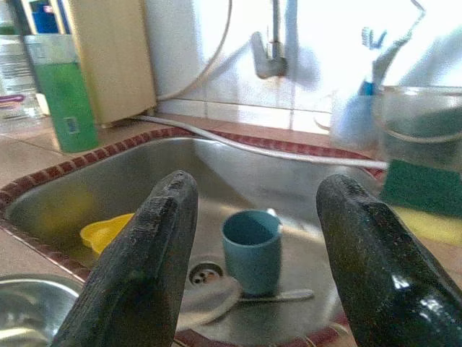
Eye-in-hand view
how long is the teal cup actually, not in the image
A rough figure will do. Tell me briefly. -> That's around 11cm.
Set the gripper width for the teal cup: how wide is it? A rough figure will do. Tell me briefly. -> roughly 7cm
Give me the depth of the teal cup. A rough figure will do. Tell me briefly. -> Approximately 34cm.
